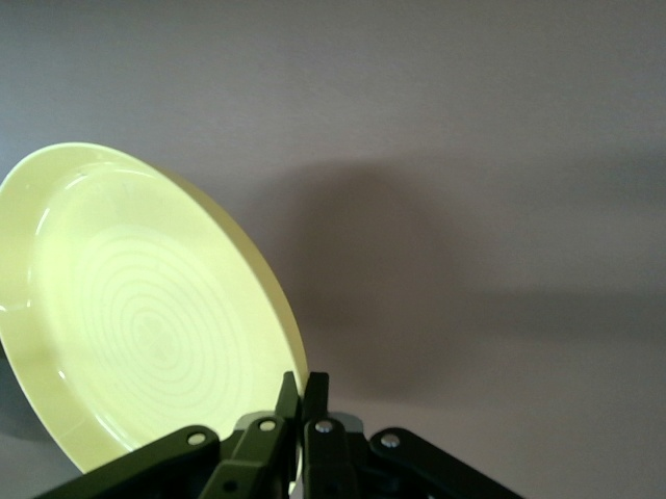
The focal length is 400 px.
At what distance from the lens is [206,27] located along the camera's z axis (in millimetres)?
285

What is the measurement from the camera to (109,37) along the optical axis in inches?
12.28

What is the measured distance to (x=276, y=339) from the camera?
163 mm

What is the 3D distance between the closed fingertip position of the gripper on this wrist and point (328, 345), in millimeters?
161

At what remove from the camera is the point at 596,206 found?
23.9 centimetres

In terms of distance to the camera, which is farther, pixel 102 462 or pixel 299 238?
pixel 299 238

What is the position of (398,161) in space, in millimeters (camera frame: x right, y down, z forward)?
(41, -60, 268)

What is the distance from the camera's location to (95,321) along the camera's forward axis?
0.715ft

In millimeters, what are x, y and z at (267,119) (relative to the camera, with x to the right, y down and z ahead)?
(-49, -95, 289)

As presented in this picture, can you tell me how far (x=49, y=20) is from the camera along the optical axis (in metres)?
0.325

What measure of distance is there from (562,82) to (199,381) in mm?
256

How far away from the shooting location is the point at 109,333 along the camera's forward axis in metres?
0.216

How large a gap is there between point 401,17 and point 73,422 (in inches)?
11.96

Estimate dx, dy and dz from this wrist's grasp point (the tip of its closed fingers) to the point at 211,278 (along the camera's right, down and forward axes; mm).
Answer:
(-42, -48, 8)

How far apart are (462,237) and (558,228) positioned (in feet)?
0.189

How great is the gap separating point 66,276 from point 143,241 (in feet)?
0.216

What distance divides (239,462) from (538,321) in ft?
0.768

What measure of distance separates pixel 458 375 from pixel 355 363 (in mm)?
79

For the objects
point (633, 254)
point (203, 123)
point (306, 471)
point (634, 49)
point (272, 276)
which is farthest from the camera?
point (203, 123)

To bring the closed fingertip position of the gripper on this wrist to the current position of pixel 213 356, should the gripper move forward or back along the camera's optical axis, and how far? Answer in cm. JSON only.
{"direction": "forward", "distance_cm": 2.4}

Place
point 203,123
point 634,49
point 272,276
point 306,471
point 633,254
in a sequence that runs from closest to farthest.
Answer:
point 306,471
point 272,276
point 634,49
point 633,254
point 203,123

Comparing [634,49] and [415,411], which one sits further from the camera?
[415,411]

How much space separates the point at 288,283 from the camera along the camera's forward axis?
31.9 cm

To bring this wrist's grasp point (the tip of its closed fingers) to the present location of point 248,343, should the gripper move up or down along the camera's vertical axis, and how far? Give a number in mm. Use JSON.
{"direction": "up", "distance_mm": 20}

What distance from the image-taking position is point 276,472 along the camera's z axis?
102mm

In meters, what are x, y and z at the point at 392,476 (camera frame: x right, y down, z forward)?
(0.015, 0.058, 0.103)
